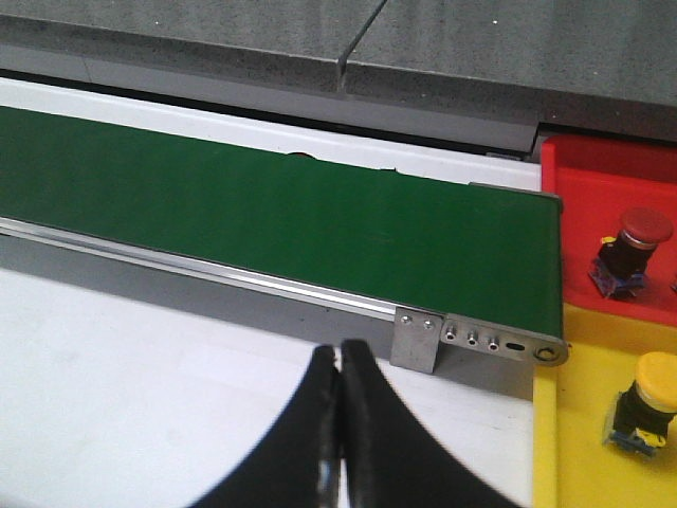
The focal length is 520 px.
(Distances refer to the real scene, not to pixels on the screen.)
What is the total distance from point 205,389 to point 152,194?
6.81 inches

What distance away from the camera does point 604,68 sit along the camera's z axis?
0.56m

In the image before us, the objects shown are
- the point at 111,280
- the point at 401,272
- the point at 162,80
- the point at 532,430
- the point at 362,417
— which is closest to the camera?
the point at 362,417

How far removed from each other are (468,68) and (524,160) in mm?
128

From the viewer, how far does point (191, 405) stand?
1.257ft

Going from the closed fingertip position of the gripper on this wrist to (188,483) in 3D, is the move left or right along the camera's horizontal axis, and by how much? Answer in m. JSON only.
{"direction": "left", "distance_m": 0.099}

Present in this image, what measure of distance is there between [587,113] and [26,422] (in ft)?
1.85

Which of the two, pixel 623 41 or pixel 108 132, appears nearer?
pixel 108 132

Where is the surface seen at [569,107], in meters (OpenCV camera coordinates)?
(0.239, -0.137, 0.535)

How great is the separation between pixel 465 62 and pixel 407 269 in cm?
30.6

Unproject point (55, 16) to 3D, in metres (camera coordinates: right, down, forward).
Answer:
(-0.358, -0.289, 0.673)

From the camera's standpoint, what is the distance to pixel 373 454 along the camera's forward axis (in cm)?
7.2

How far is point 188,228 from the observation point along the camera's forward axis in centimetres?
41.8

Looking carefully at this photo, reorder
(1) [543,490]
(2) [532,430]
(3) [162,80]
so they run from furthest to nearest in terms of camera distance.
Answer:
(3) [162,80] → (2) [532,430] → (1) [543,490]

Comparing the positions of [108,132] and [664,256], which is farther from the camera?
[108,132]

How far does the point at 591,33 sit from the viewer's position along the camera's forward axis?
63.1 cm

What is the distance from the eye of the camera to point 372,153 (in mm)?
615

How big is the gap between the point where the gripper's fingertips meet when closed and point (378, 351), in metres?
0.31

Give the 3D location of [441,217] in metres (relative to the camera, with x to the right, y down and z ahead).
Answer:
(0.087, -0.020, 0.425)

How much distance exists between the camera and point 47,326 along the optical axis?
1.427 feet

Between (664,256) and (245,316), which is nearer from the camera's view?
(245,316)

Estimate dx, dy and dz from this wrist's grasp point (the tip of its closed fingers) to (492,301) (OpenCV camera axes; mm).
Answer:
(106, 9, 244)

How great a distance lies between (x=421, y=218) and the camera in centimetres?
42.4

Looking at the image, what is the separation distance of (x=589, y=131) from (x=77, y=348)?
1.778 ft

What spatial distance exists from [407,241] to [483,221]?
6.7 cm

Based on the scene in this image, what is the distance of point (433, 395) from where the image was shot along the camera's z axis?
1.266ft

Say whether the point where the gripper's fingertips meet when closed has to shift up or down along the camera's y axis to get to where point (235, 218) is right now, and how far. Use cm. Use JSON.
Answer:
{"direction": "up", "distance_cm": 5.1}
